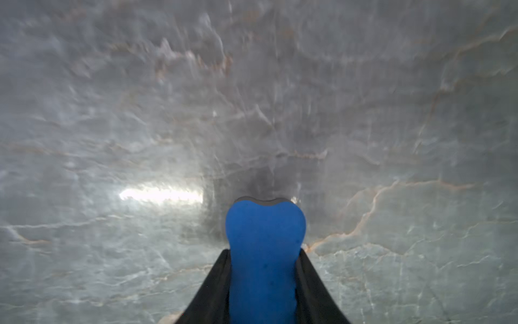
whats the distance gripper tips -> the blue eraser at (265, 224)
Tell me briefly. Answer: The straight-line distance between the gripper tips and the blue eraser at (265, 224) is 0.9 inches.
